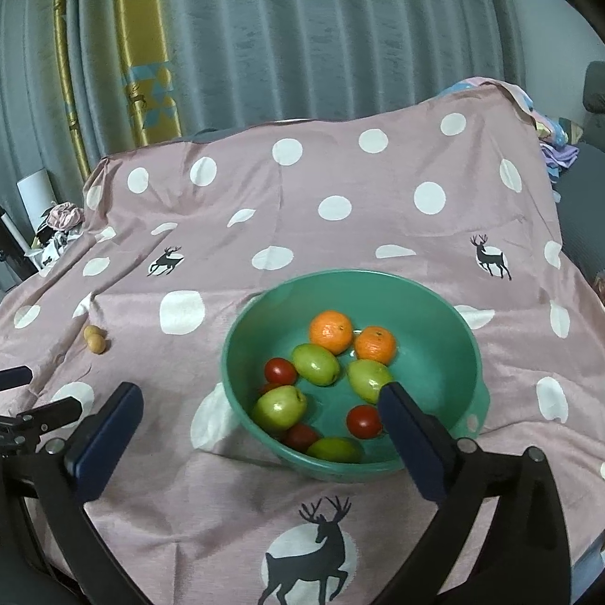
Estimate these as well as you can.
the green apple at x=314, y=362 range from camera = 25.7 centimeters
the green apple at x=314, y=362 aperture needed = 3.4 centimeters
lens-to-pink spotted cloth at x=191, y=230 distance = 61.0 centimeters
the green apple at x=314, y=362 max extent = 4.9 centimeters
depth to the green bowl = 23.4 centimeters
